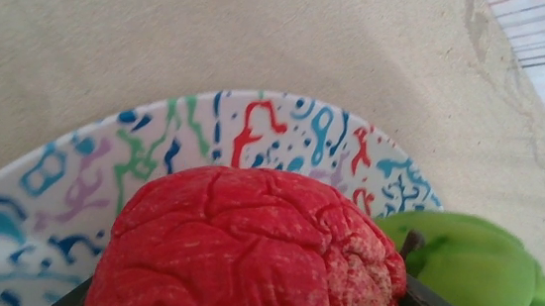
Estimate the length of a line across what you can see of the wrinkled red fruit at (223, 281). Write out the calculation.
True size ≈ 6.4 cm
Edges: (93, 281), (405, 281)
Size in the image = 405 - 93 = 312 px
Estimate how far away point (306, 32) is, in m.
0.141
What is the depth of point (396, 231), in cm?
12.1
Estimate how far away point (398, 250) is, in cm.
11.4
